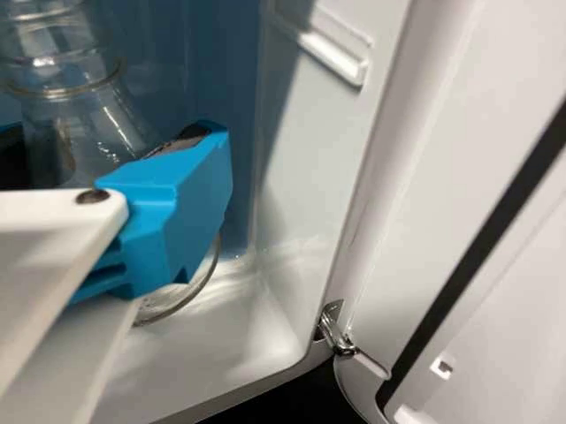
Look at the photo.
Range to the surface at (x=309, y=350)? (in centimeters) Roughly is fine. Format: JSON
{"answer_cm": 21}

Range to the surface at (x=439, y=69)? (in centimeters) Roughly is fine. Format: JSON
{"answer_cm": 11}

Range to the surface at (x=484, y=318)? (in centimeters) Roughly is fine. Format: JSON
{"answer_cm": 14}

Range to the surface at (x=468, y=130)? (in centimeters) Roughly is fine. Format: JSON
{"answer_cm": 11}

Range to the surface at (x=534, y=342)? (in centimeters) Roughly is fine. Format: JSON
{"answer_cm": 13}

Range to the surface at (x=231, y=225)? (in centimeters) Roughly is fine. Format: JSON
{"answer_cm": 27}

